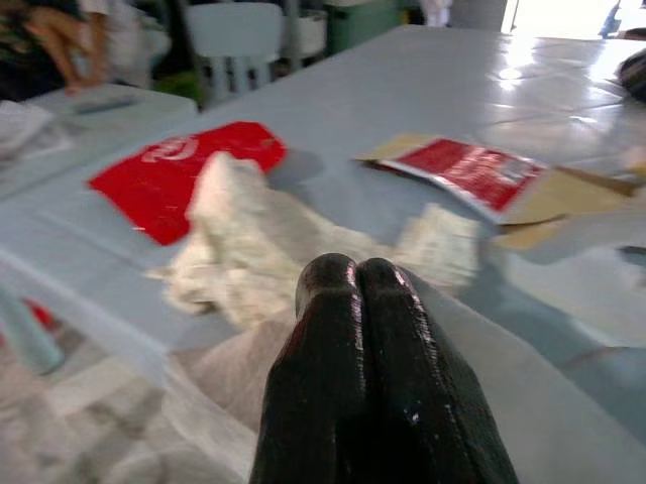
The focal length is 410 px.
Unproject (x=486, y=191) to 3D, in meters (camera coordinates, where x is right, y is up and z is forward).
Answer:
(0.101, 0.031, 0.262)

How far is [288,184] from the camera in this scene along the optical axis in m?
0.303

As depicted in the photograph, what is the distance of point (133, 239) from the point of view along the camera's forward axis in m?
0.249

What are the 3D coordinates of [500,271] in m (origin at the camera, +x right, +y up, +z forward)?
(0.092, -0.017, 0.220)

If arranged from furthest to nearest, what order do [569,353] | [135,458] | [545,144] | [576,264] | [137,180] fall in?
[135,458] → [545,144] → [137,180] → [576,264] → [569,353]

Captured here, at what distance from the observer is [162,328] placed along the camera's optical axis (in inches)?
7.64

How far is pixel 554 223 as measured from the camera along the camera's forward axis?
0.246 m

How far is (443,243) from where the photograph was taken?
198 millimetres

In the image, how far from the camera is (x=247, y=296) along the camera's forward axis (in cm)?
18.8

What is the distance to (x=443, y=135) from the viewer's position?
0.370m

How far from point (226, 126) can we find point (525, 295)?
8.94 inches

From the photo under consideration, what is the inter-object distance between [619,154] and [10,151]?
1146mm

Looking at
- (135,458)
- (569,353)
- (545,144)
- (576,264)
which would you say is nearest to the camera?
(569,353)

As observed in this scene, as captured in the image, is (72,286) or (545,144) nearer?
(72,286)

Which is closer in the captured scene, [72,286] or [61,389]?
[72,286]

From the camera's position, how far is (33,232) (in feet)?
0.849

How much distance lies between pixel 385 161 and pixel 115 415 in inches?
36.51

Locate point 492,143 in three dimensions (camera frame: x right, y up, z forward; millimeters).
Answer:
(142, 83, 354)

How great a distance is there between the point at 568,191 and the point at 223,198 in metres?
0.221

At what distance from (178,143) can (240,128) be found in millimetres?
45

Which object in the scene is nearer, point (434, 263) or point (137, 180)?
point (434, 263)

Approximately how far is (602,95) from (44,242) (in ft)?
1.774

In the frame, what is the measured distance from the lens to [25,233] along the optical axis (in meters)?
0.259
